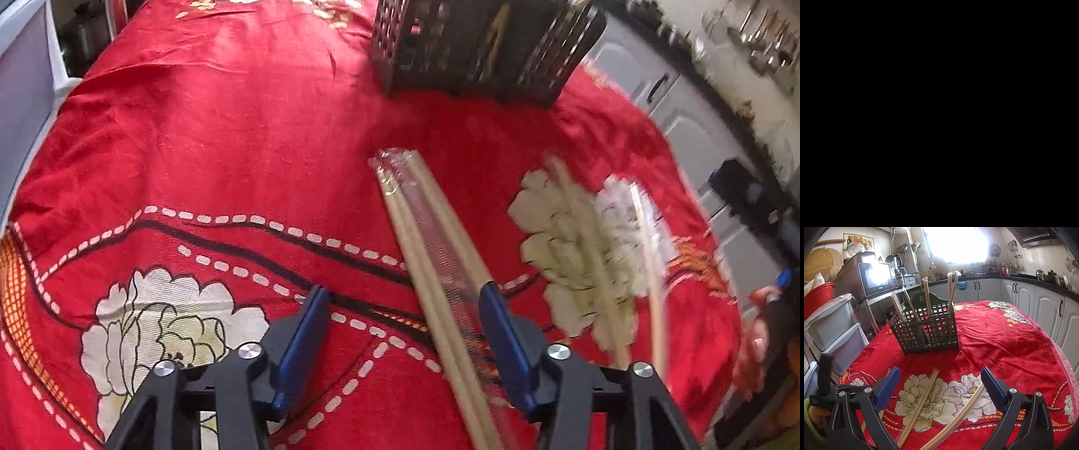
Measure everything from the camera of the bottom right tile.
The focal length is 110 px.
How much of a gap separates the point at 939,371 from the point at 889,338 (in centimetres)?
32.2

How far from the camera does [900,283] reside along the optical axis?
935mm

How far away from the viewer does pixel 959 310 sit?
52.2 centimetres

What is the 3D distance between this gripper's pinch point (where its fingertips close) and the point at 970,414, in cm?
10.0

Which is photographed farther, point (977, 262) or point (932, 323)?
point (977, 262)

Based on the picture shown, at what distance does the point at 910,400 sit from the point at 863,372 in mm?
224

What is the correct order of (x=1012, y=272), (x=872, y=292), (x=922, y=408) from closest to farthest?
(x=922, y=408) < (x=872, y=292) < (x=1012, y=272)

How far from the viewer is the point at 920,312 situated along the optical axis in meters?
0.316

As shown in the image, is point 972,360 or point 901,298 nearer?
point 972,360

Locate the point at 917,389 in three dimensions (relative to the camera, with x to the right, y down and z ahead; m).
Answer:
(-0.049, 0.105, 0.203)

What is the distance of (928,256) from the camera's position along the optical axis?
1.635 m

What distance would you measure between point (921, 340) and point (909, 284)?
1.249 meters

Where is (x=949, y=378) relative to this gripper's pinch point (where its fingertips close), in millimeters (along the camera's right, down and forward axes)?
(18, 47, 86)

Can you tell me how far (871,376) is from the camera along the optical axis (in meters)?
0.258

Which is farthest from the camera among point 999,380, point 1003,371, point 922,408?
point 1003,371

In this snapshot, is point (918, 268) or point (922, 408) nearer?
point (922, 408)

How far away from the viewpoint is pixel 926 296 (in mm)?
283

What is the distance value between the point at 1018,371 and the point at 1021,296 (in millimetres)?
1201

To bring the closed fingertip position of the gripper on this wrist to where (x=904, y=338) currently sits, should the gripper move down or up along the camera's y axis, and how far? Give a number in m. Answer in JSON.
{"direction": "up", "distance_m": 0.042}

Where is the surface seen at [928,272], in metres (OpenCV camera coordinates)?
(-0.246, -1.354, 1.789)

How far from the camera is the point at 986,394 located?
0.523 ft

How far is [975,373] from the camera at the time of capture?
21.0 centimetres

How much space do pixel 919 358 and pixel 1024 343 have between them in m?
0.298

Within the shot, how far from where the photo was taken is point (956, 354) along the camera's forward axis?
27.1 centimetres

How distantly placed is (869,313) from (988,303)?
0.697 meters

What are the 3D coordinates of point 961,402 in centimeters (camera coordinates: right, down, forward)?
(3.8, 11.3, 16.2)

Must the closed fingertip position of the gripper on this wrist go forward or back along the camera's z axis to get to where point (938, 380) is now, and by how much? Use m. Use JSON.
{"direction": "forward", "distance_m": 0.088}
